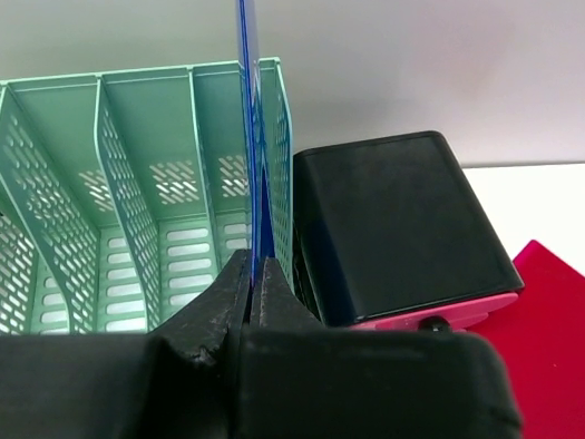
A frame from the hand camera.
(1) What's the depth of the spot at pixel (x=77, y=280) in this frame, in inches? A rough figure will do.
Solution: approx. 19 in
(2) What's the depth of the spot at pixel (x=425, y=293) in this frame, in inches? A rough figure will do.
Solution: approx. 15 in
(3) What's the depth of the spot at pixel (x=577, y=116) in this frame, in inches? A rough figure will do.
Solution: approx. 25 in
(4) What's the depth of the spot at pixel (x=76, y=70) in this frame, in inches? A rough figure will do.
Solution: approx. 18 in
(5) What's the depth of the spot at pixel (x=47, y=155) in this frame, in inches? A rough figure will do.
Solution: approx. 17 in
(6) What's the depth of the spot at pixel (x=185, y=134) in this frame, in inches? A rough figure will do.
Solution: approx. 18 in
